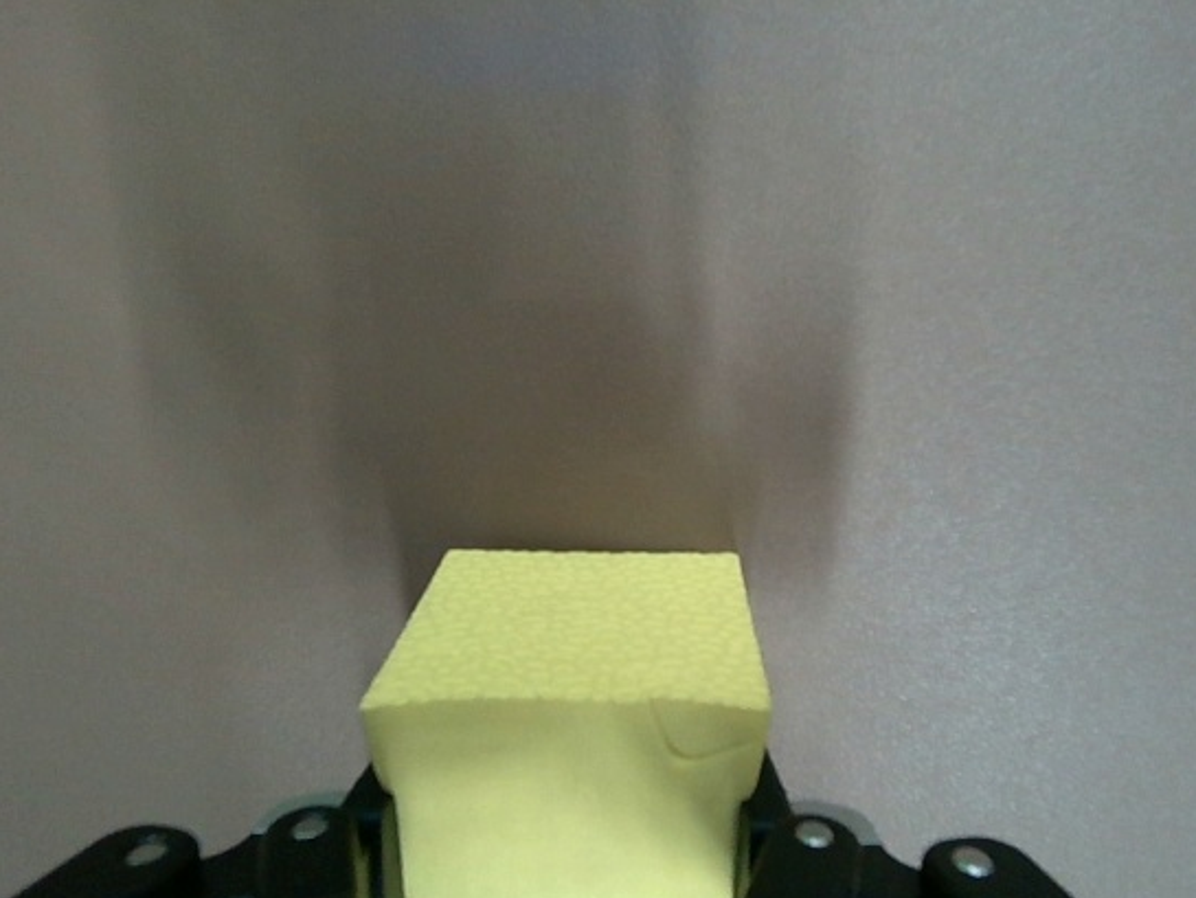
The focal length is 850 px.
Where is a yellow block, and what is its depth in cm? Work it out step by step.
Location: (567, 705)
Endpoints: (376, 765), (758, 765)
Apparent size = 758 − 376 = 382 px
Real size ≈ 5.4 cm
Depth = focal length × real size ÷ apparent size = 850 × 5.4 ÷ 382 = 12.0 cm
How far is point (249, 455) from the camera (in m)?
0.183
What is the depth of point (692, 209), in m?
0.157
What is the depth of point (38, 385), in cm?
18.6
